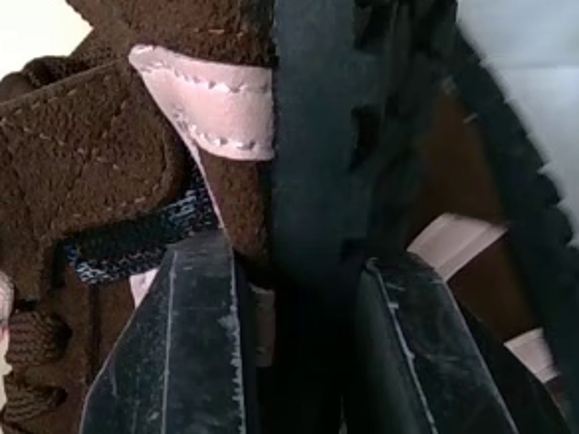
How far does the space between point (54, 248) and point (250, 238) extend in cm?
4.0

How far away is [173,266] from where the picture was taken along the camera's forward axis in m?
0.087

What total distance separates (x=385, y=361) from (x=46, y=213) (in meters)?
0.061

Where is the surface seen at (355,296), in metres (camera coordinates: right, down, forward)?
(0.007, 0.009, 0.088)

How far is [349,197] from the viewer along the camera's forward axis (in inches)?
3.27

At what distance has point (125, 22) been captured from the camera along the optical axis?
0.090 metres

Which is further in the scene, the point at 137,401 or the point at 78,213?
the point at 78,213

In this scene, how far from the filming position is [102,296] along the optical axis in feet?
0.394

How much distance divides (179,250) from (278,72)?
0.081 ft

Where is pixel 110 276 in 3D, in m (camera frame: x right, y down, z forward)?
(-0.027, 0.009, 0.118)

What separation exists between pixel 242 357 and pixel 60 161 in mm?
53

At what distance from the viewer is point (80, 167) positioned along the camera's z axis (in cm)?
10.8

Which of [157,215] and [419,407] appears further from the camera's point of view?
[157,215]

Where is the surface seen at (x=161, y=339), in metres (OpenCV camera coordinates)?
(-0.012, 0.011, 0.072)

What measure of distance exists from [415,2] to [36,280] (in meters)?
0.069

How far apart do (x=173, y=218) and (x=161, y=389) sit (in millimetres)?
44

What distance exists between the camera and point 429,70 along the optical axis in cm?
9.5

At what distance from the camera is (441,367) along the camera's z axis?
0.071 metres

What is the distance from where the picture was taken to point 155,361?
0.069 m

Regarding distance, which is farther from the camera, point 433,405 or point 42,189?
point 42,189

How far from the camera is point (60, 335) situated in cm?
12.3
